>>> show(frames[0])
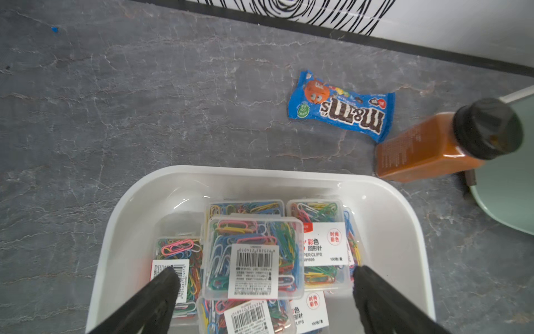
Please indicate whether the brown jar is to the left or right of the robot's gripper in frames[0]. right
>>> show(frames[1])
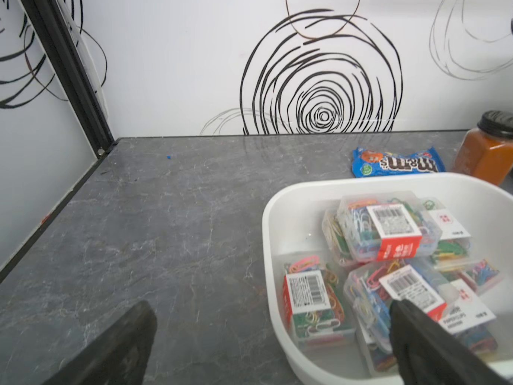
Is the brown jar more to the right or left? right
